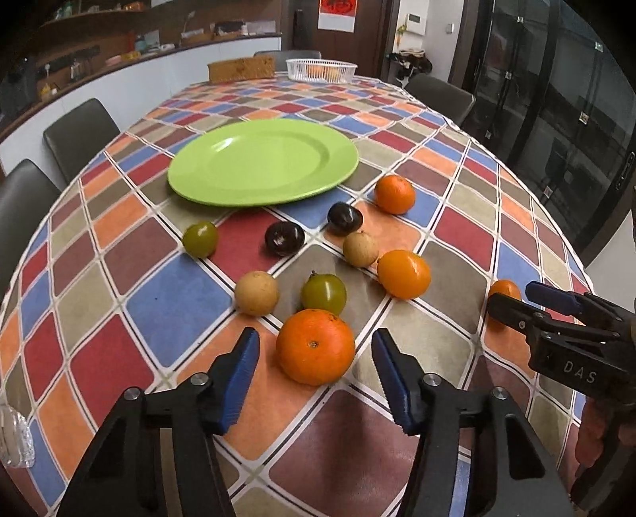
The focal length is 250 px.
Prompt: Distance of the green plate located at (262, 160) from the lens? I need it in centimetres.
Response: 26.2

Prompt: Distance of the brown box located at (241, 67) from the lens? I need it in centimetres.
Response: 64.0

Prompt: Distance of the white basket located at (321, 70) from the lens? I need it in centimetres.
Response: 60.7

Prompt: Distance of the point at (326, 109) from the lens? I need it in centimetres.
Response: 42.7

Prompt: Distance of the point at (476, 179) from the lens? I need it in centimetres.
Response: 30.5

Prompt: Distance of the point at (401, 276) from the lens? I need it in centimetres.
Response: 15.1

